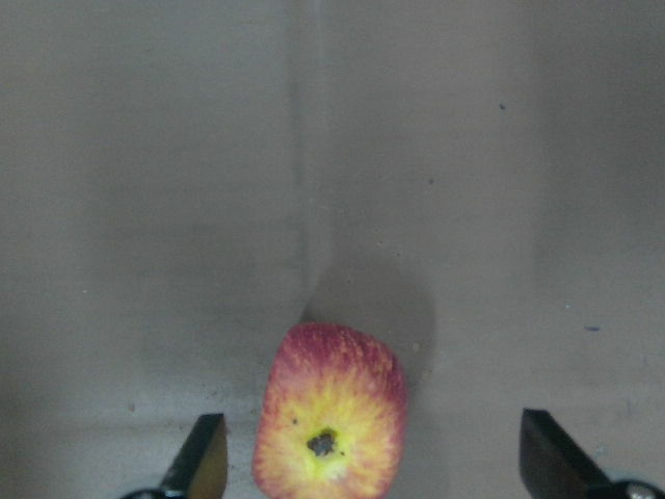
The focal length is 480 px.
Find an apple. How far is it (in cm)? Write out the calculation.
Position in the image: (334, 415)
Edge pixels: (263, 406), (405, 423)
Apparent span = sqrt((405 - 263)**2 + (423 - 406)**2) = 143 px
Actual span ~ 5.1 cm
Distance from the camera = focal length * actual span / apparent span = 480 * 5.1 / 143 = 17.1 cm
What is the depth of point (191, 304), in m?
0.224
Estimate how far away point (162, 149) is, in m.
0.224
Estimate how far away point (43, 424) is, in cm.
22.6
